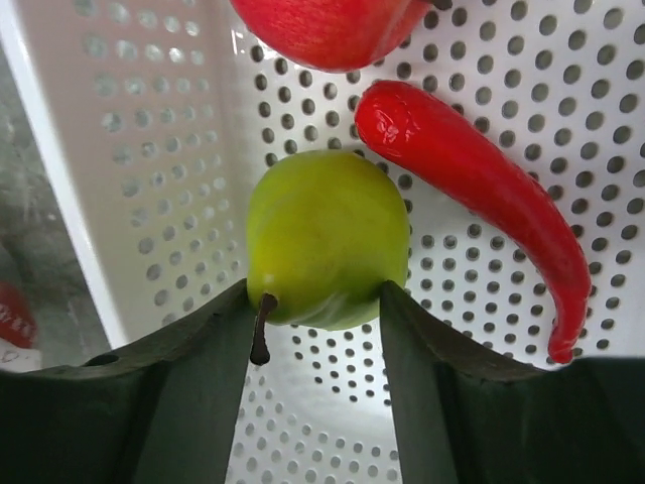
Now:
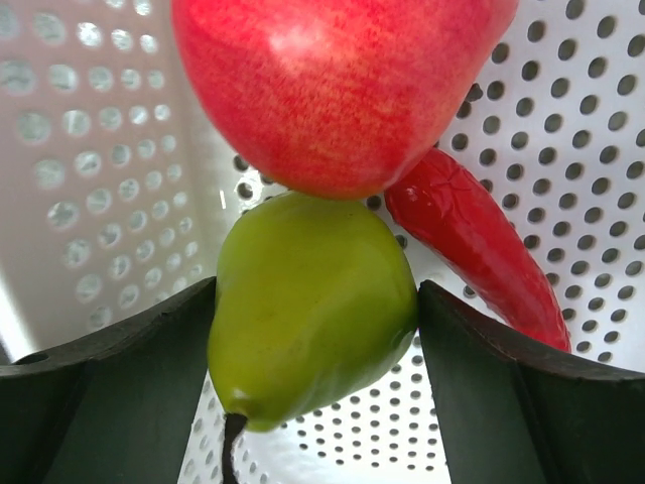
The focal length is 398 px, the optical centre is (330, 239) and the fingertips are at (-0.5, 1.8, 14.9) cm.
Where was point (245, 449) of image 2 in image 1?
[268, 388]
